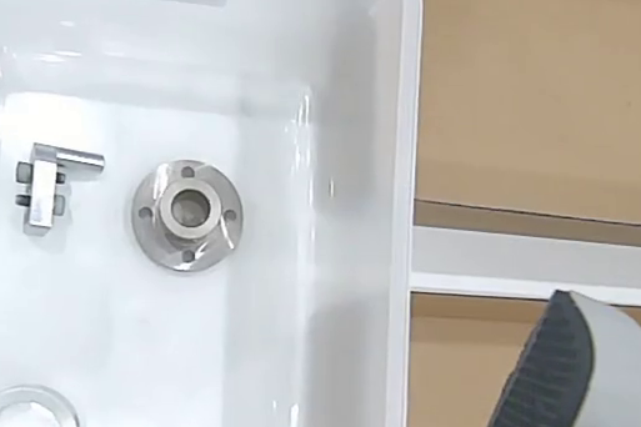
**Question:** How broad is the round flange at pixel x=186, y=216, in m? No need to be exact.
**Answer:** Best guess: 0.06 m.

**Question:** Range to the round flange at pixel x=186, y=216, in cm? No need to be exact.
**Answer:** Its depth is about 30 cm.

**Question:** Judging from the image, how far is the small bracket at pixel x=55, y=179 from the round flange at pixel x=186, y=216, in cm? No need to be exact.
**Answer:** I get 7 cm.

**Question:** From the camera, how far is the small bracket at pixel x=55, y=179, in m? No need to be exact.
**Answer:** 0.29 m from the camera.

